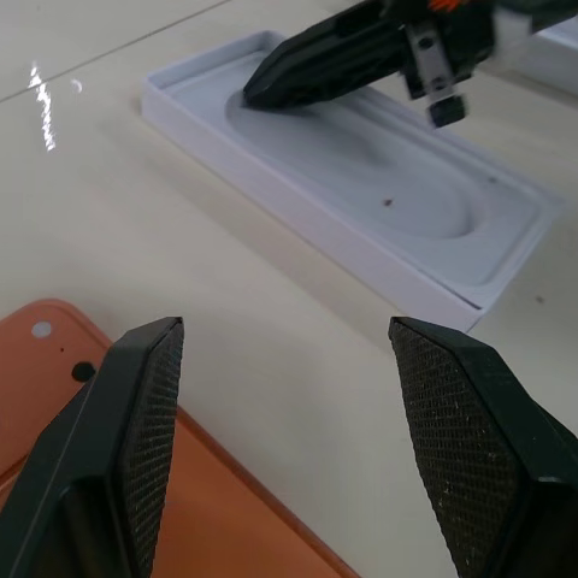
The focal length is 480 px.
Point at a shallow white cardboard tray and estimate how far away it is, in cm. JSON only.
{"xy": [431, 223], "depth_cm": 21.1}
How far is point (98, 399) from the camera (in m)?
0.070
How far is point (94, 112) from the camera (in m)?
0.229
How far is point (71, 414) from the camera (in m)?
0.070
